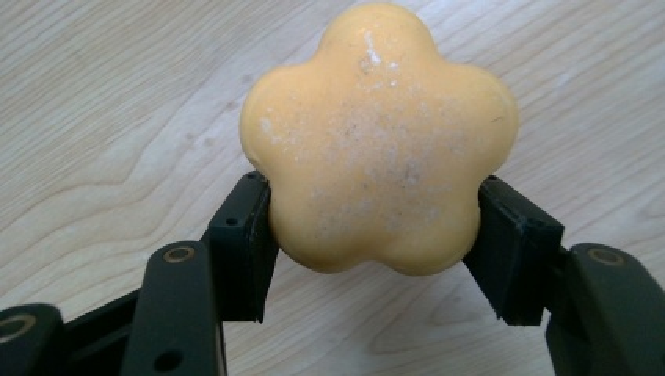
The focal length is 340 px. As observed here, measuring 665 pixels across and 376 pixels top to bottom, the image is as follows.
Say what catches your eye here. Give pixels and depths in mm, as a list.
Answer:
- orange flower-shaped soap (380, 137): 76 mm

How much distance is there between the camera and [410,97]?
0.07 metres

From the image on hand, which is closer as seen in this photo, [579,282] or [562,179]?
[579,282]

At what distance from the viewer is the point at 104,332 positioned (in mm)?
65

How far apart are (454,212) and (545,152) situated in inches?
2.78

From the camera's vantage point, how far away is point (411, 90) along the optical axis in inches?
2.95

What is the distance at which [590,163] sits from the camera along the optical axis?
12.5 centimetres

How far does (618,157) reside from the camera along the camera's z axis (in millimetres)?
123

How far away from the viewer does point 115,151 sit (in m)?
0.14

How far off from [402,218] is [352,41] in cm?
4.2

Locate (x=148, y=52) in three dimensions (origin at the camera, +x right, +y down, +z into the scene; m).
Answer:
(-0.073, -0.054, 0.134)

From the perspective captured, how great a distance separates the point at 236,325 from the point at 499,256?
11.7cm

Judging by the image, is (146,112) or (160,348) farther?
(146,112)

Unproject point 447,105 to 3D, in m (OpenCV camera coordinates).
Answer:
(0.025, -0.018, 0.075)

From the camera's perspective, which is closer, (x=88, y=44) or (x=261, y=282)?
(x=261, y=282)

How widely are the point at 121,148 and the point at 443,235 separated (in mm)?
133

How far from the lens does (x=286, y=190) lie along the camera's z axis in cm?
8.0

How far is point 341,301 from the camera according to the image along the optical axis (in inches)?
5.66
